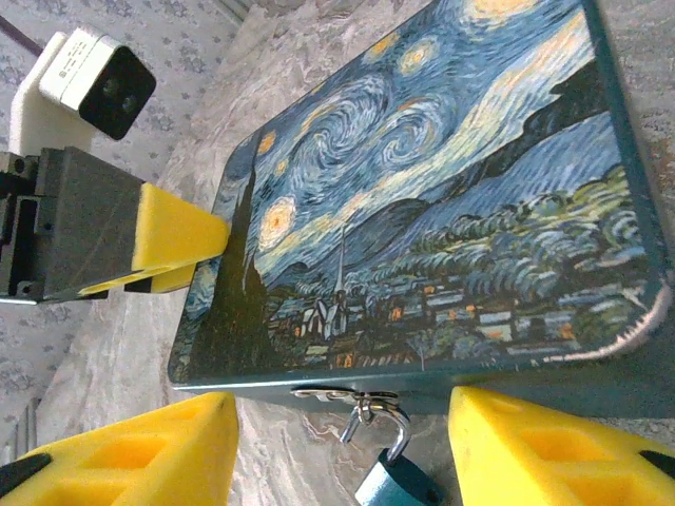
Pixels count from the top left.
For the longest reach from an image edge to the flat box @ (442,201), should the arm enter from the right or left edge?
left

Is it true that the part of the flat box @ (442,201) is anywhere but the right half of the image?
no

